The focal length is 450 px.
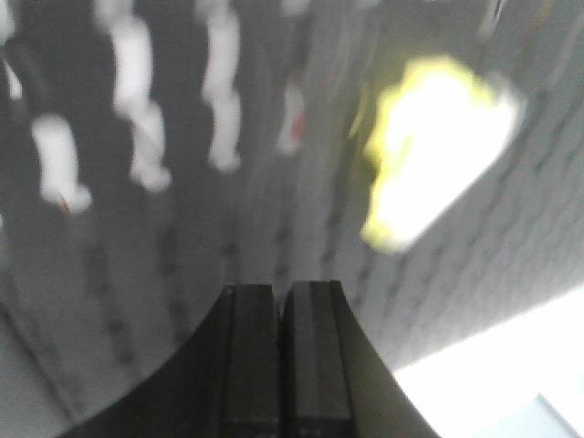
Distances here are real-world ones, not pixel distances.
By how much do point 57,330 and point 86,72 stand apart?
73 millimetres

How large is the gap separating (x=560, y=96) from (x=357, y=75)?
8.7 centimetres

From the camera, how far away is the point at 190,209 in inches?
4.52

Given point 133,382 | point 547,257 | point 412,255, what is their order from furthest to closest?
1. point 547,257
2. point 412,255
3. point 133,382

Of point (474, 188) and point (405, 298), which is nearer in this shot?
point (474, 188)

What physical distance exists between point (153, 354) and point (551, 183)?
168mm

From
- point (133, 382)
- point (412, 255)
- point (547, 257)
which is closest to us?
point (133, 382)

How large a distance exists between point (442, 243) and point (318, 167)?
0.079m

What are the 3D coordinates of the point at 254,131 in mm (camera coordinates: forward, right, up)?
(109, -7, 16)

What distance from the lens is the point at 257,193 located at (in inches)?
4.79

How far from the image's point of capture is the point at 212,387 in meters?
0.071

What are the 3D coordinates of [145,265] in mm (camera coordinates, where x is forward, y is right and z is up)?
(120, -36, -17)

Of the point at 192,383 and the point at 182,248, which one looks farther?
the point at 182,248

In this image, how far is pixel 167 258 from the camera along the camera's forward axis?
0.122 meters

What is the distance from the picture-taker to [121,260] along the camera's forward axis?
11.5 cm

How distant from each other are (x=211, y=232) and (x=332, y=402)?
6.2 centimetres

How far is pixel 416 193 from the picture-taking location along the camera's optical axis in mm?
126

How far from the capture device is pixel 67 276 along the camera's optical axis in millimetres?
111

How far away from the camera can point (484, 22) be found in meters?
0.120

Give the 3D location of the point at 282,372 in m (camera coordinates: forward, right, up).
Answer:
(0.080, 0.000, -0.031)

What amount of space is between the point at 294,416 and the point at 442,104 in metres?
0.081

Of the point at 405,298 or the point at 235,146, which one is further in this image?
the point at 405,298

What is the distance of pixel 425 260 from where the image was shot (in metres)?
0.182
